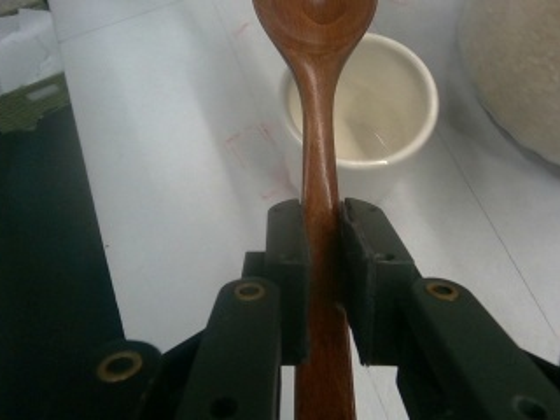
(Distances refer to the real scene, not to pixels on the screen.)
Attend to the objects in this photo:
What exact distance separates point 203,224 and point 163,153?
0.171 feet

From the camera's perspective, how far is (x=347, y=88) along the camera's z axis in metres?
0.190

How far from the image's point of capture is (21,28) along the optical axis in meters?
0.923

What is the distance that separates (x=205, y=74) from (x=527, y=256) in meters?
0.213

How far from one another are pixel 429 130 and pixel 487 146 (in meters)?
0.093

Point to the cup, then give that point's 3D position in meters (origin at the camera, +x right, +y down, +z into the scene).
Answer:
[394, 105], at (0.054, -0.049, 0.178)

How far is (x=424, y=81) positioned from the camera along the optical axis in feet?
0.498

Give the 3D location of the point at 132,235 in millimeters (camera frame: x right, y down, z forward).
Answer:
(-82, 14, 213)

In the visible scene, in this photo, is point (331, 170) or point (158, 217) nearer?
point (331, 170)

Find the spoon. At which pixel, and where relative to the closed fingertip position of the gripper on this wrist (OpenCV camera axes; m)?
[315,105], offset (-0.002, -0.033, -0.014)

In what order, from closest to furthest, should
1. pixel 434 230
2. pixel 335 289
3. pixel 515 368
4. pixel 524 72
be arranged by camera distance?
pixel 515 368 < pixel 335 289 < pixel 524 72 < pixel 434 230

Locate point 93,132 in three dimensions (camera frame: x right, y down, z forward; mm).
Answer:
(-114, -48, 233)

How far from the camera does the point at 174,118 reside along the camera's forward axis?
0.234 metres

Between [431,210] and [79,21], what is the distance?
25.9 cm

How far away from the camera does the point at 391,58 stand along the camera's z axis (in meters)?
0.161

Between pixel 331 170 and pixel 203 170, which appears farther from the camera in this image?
pixel 203 170

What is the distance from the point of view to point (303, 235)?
8.2 centimetres

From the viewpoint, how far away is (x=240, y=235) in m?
0.209

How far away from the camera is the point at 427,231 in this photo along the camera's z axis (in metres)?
0.202
